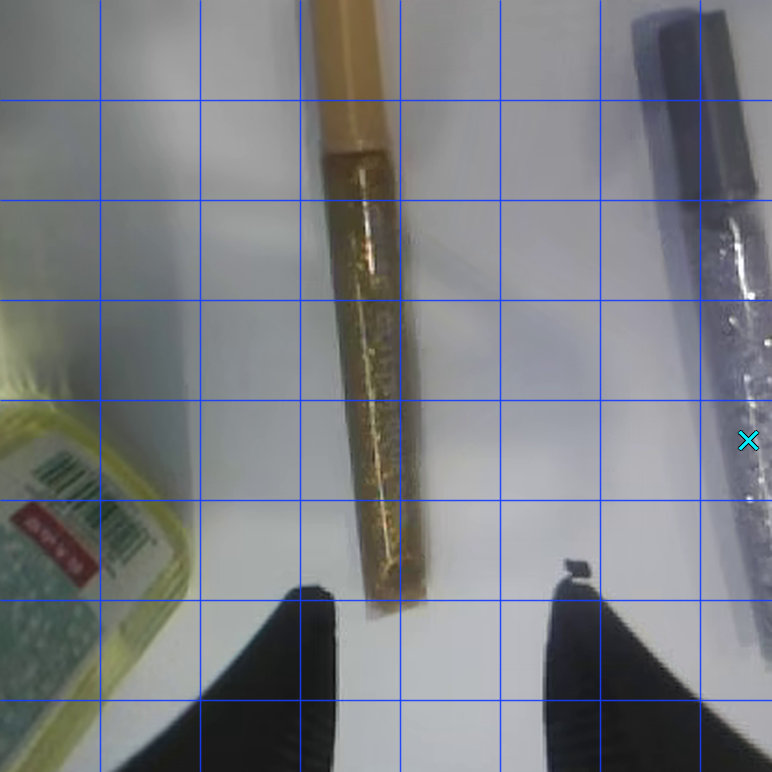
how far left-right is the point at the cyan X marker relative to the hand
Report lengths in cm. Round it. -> right 6 centimetres
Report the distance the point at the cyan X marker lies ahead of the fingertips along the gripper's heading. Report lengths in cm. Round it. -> about 7 centimetres
